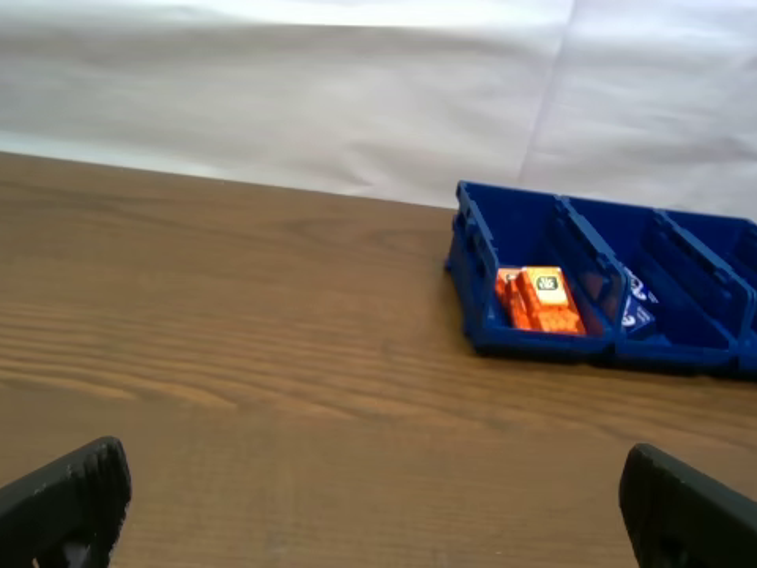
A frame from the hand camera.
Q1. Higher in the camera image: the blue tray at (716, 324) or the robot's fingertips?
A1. the blue tray at (716, 324)

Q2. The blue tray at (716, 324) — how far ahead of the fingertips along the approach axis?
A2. 11.1in

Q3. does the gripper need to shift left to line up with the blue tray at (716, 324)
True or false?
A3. false

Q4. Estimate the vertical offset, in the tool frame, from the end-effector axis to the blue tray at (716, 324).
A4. 5.0in down

